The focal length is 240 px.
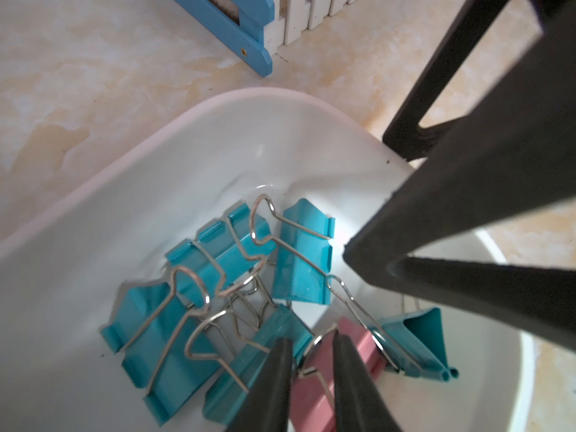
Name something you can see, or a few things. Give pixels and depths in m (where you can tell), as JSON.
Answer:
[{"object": "white storage box", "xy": [222, 124], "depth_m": 0.115}, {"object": "pink clip", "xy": [357, 343]}]

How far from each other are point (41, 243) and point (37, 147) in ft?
0.38

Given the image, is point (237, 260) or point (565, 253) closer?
point (237, 260)

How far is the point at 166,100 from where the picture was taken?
183 millimetres

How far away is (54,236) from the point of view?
87mm

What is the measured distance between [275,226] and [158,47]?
165 millimetres

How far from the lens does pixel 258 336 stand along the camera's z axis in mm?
126

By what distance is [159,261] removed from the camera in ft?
0.46

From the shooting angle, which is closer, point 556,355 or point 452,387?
point 452,387

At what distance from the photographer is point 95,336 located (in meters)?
0.13

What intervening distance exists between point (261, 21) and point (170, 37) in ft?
0.28

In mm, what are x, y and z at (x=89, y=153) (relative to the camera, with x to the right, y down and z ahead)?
(-123, -37, 164)

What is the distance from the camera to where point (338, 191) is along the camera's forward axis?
153 mm

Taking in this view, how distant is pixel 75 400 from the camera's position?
11.9cm

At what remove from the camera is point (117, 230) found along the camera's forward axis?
106 mm

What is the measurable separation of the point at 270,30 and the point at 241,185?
11.8 cm

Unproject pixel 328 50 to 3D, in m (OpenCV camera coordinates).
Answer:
(0.038, -0.142, 0.218)
